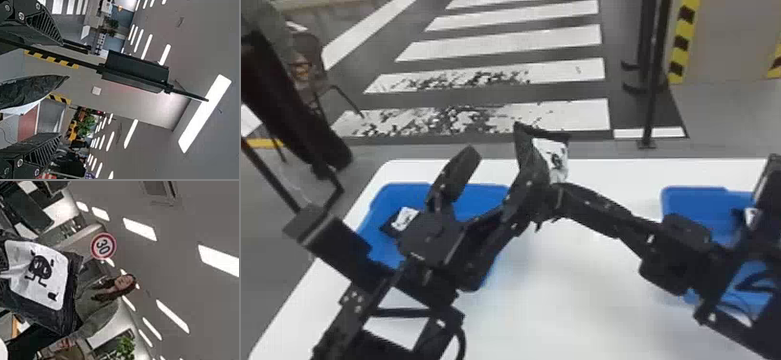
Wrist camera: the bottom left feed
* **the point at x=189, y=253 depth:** 352.3 centimetres
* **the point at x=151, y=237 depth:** 420.1 centimetres
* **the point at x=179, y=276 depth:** 412.8 centimetres
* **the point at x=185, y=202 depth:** 300.0 centimetres
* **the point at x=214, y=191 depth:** 252.6 centimetres
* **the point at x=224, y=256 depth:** 286.1 centimetres
